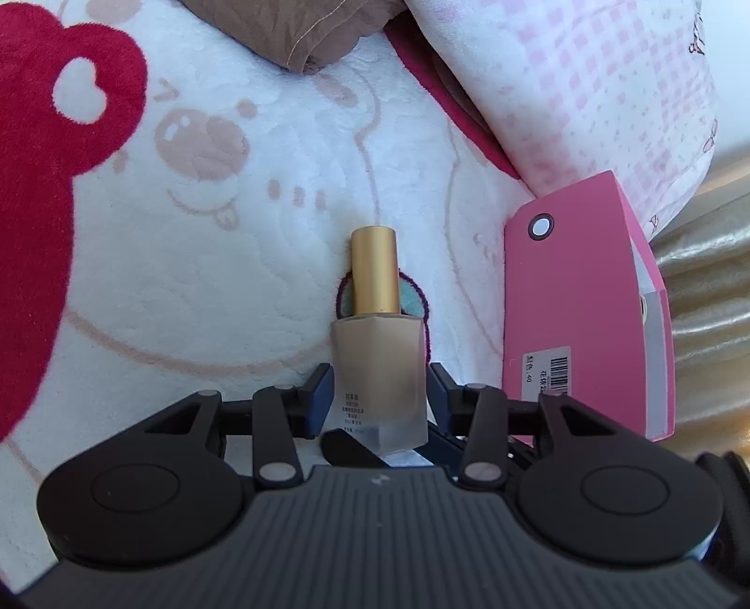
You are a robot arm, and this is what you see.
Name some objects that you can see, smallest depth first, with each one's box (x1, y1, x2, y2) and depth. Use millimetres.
- brown fabric cushion: [182, 0, 406, 74]; 146 mm
- pink box: [503, 171, 675, 439]; 203 mm
- white pink checkered pillow: [407, 0, 717, 236]; 230 mm

